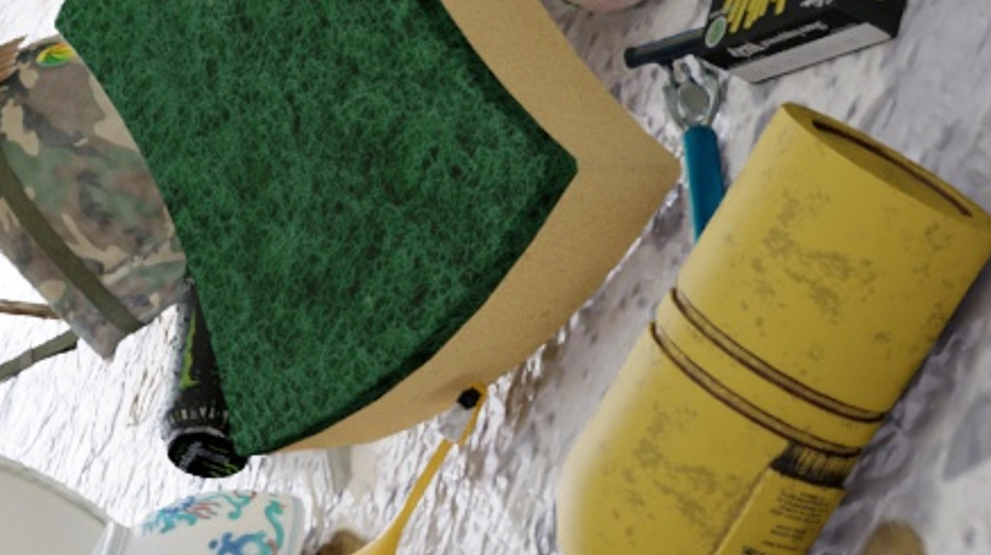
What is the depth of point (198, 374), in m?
1.04
